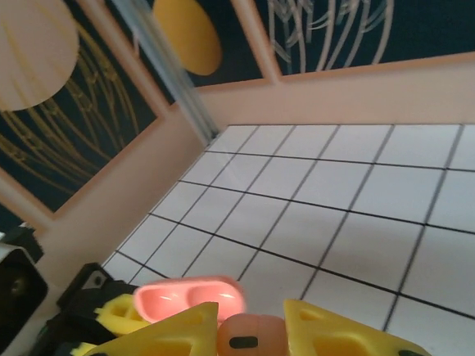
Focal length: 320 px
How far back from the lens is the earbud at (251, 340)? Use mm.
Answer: 84 millimetres.
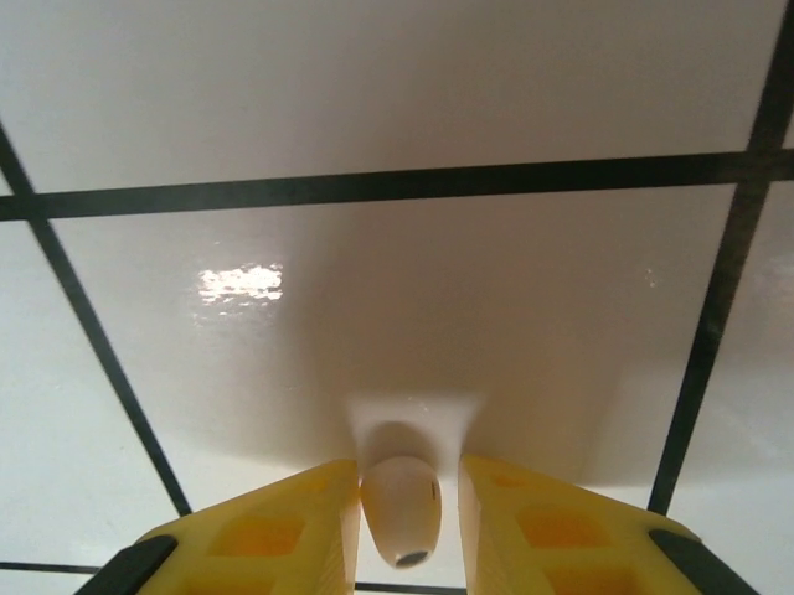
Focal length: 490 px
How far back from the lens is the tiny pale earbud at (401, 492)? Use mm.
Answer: 85 millimetres.
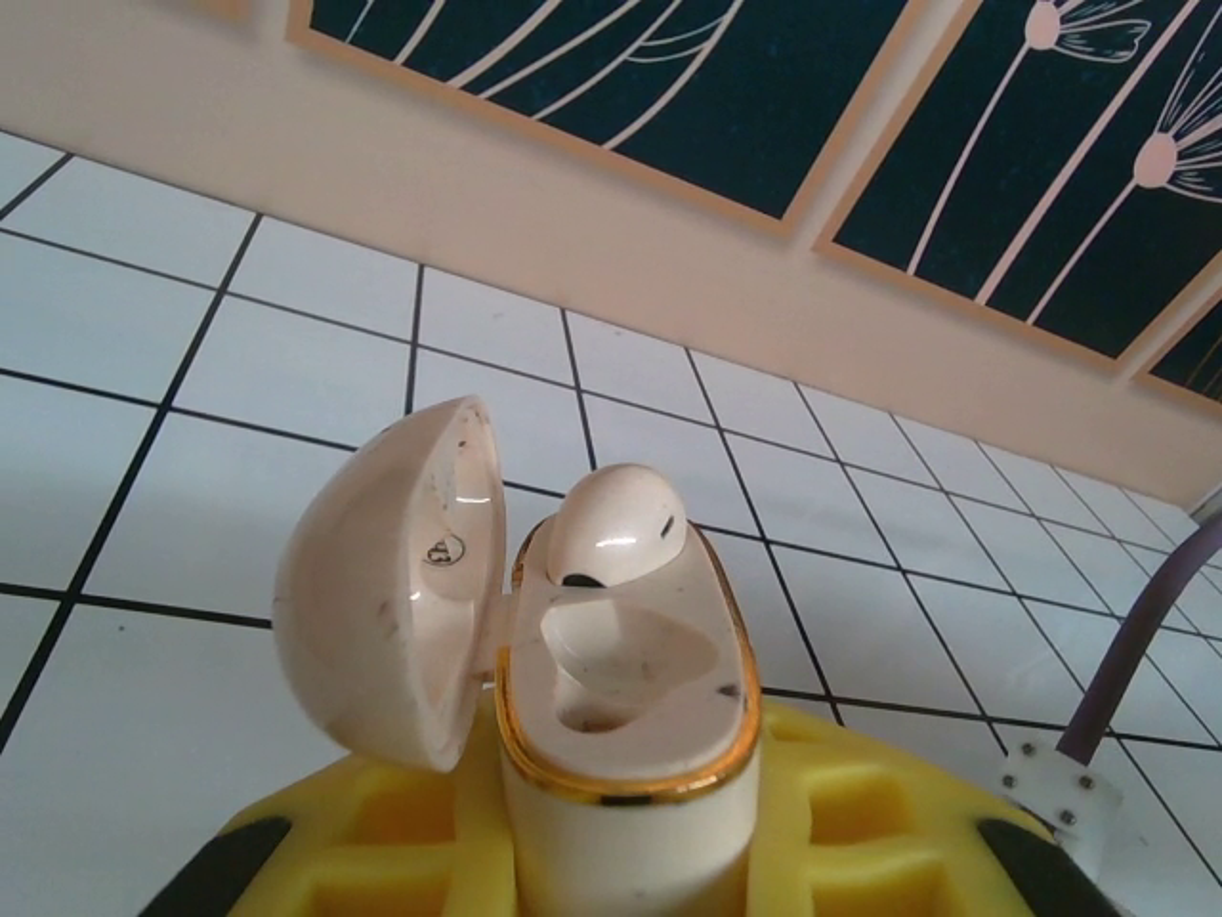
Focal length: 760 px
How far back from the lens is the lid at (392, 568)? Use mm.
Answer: 57 millimetres.
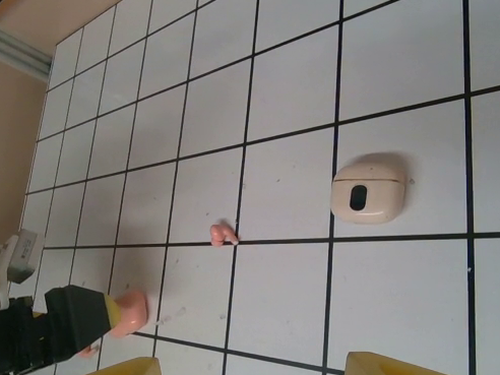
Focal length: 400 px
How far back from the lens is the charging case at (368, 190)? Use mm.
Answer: 286 millimetres.
